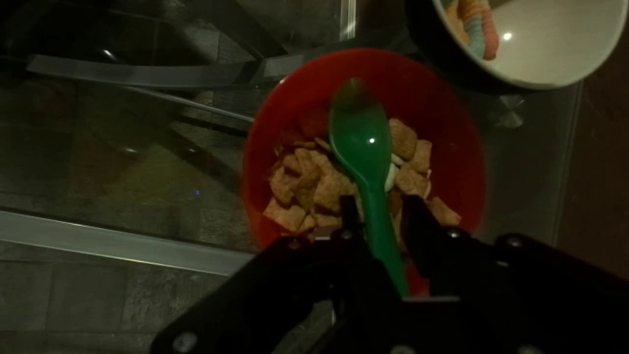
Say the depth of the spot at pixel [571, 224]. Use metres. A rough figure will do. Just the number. 0.30
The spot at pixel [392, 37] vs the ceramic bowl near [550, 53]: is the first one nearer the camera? no
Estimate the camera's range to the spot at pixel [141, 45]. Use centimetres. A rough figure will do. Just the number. 89
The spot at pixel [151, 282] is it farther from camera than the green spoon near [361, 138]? yes
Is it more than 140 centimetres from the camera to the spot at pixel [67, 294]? no
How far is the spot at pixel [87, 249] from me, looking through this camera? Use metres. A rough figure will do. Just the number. 0.19
